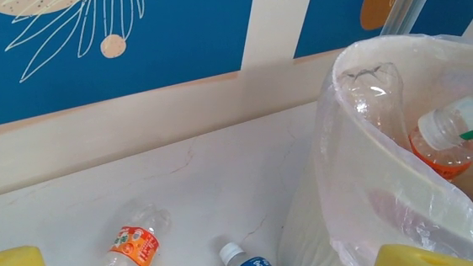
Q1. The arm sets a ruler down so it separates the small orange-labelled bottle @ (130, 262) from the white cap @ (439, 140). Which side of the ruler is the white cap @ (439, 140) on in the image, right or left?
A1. Right.

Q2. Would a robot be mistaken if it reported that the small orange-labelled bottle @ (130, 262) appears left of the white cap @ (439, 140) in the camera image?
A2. No.

